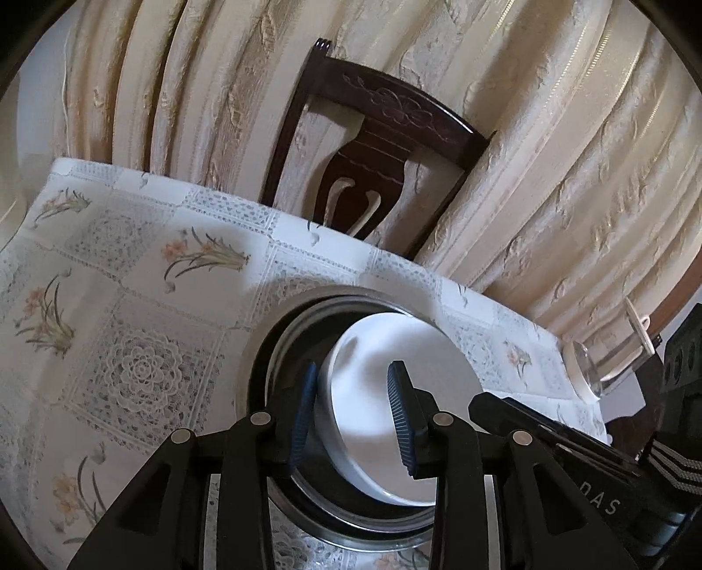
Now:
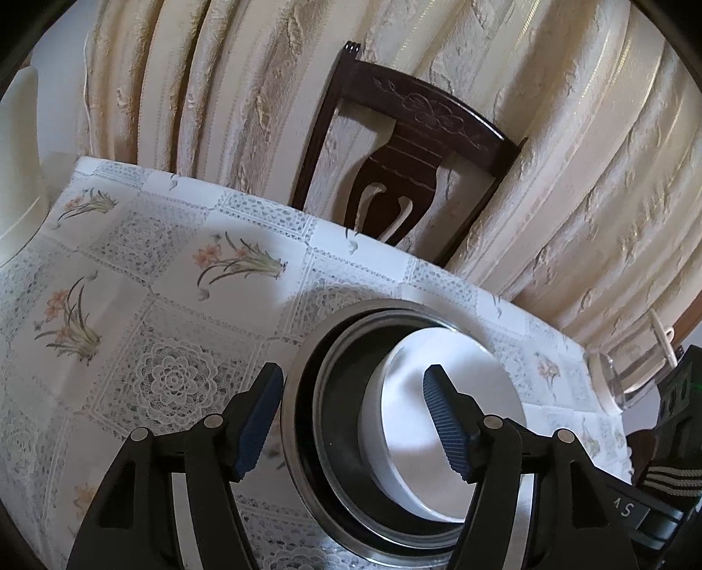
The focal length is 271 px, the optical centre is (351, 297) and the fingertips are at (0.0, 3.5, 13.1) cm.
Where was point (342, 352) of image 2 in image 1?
[295, 338]
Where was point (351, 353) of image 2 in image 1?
[305, 339]
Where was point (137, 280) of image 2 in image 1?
[108, 276]
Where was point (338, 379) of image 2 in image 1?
[292, 364]
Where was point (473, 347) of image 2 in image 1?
[428, 332]
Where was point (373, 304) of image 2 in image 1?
[327, 290]
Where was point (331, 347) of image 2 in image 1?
[283, 333]
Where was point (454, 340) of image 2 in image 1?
[408, 325]
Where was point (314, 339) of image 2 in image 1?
[267, 324]
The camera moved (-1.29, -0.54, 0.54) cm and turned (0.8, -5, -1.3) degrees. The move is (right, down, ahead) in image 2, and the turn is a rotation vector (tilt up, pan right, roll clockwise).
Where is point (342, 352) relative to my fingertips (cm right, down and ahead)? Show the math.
Match in image 1: (295, 338)
Lens distortion: small
Without the rotation = (295, 338) rotated by (-0.8, 5, 1.3) degrees = (318, 340)
Shift in x = 318 − 342 = -24 px
Pixels from centre = 318 − 351 = -33 px
Depth = (focal length × move right − pixels from centre × move ahead) / shift = (271 × (-1.29) − (-33) × 0.54) / (-24) = (-349.59 − (-17.82)) / (-24) = -331.77 / (-24) = 13.8 cm
Right of the camera = (x − centre x) × depth / focal length = (342 − 351) × 13.8 / 271 = -0.5 cm
Down from the camera = (y − centre y) × depth / focal length = (352 − 297) × 13.8 / 271 = 2.8 cm
From the fingertips = (right, down, depth) − fingertips = (-0.5, 2.8, 13.8) − (0.0, 3.5, 13.1) = (-0.5, -0.7, 0.7) cm
Between the fingers? maybe
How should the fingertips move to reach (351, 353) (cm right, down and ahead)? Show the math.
Match in image 1: (305, 339)
Lens distortion: small
Without the rotation = (305, 339) rotated by (-0.8, 5, 1.3) degrees = (328, 342)
Shift in x = 328 − 351 = -23 px
Pixels from centre = 328 − 351 = -23 px
Depth = (focal length × move right − pixels from centre × move ahead) / shift = (271 × (-1.29) − (-23) × 0.54) / (-23) = (-349.59 − (-12.42)) / (-23) = -337.17 / (-23) = 14.7 cm
Right of the camera = (x − centre x) × depth / focal length = (351 − 351) × 14.7 / 271 = 0.0 cm
Down from the camera = (y − centre y) × depth / focal length = (353 − 297) × 14.7 / 271 = 3.0 cm
From the fingertips = (right, down, depth) − fingertips = (0.0, 3.0, 14.7) − (0.0, 3.5, 13.1) = (0.0, -0.5, 1.6) cm
Between the fingers? no
